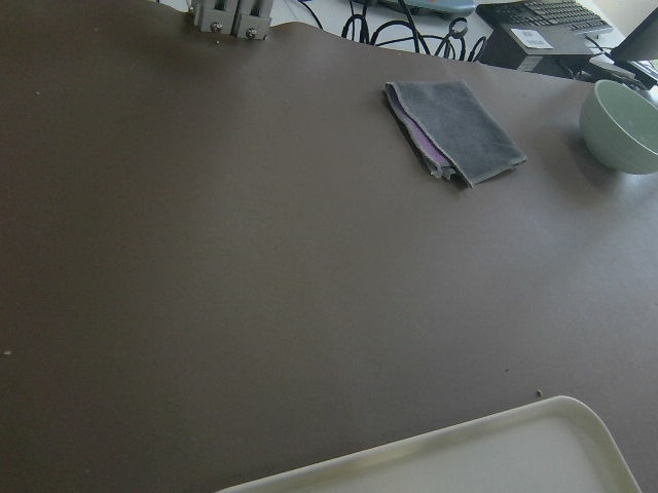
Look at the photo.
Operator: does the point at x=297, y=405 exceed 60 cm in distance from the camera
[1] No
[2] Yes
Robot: [1]
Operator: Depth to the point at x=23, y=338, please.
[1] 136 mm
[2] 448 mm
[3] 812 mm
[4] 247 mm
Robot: [4]
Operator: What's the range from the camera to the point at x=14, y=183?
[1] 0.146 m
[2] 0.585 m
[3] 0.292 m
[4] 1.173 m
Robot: [3]
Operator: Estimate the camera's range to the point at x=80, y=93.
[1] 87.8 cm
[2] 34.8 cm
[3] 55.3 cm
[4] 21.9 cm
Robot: [2]
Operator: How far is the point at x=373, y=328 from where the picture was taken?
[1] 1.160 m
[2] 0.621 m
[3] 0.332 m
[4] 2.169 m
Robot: [3]
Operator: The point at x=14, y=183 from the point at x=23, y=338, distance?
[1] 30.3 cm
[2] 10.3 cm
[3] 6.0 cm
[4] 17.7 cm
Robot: [2]
